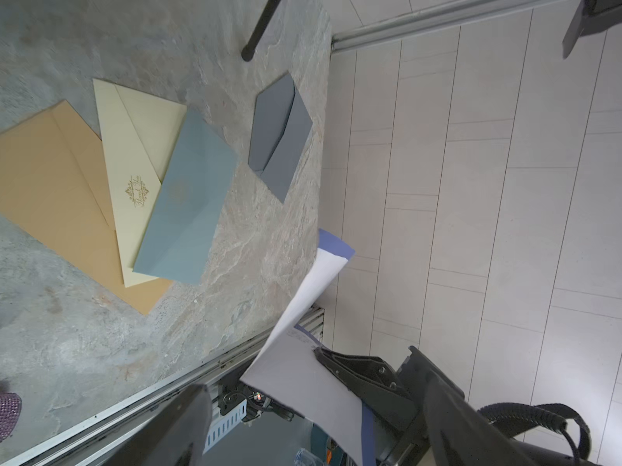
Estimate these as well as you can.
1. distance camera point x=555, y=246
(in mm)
~541 mm
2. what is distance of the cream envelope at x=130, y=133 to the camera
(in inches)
~13 in
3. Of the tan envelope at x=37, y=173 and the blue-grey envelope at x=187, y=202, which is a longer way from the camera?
The blue-grey envelope
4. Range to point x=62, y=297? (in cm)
~28 cm
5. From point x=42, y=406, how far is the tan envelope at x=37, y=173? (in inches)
~9 in
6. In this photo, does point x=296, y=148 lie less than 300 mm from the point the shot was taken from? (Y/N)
N
